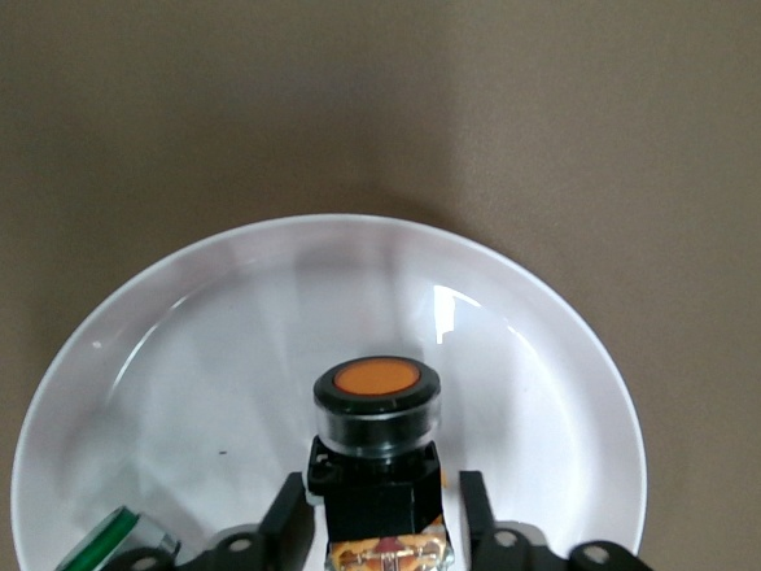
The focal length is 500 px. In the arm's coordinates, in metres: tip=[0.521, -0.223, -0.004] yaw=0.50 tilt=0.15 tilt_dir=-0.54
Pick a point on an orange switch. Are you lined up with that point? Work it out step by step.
Orange switch: at (380, 448)
Spot straight below the gripper: (384, 496)
Error right in the picture ≈ -0.001 m
Error up in the picture ≈ 0.034 m
Picture right, in the arm's axes = (cos(yaw), sin(yaw)) = (cos(0.50), sin(0.50)) = (0.878, 0.479)
Picture up, in the arm's axes = (-sin(yaw), cos(yaw)) = (-0.479, 0.878)
Move = error right · picture right + error up · picture up = -0.001 · (0.878, 0.479) + 0.034 · (-0.479, 0.878) = (-0.017, 0.029) m
Goal = tip + move = (0.521, -0.223) + (-0.017, 0.029) = (0.504, -0.194) m
Distance to move = √((-0.017)² + 0.029²) = 0.034 m
Lined up (within 0.02 m)? 0.034 ≥ 0.02, so no
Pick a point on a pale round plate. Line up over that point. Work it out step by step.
Pale round plate: at (195, 376)
Spot straight below the gripper: (384, 496)
Error right in the picture ≈ -0.054 m
Error up in the picture ≈ 0.045 m
Picture right, in the arm's axes = (cos(yaw), sin(yaw)) = (cos(0.50), sin(0.50)) = (0.878, 0.479)
Picture up, in the arm's axes = (-sin(yaw), cos(yaw)) = (-0.479, 0.878)
Move = error right · picture right + error up · picture up = -0.054 · (0.878, 0.479) + 0.045 · (-0.479, 0.878) = (-0.069, 0.014) m
Goal = tip + move = (0.521, -0.223) + (-0.069, 0.014) = (0.452, -0.209) m
Distance to move = √((-0.069)² + 0.014²) = 0.070 m
Lined up before moving (within 0.02 m)? 0.070 ≥ 0.02, so no
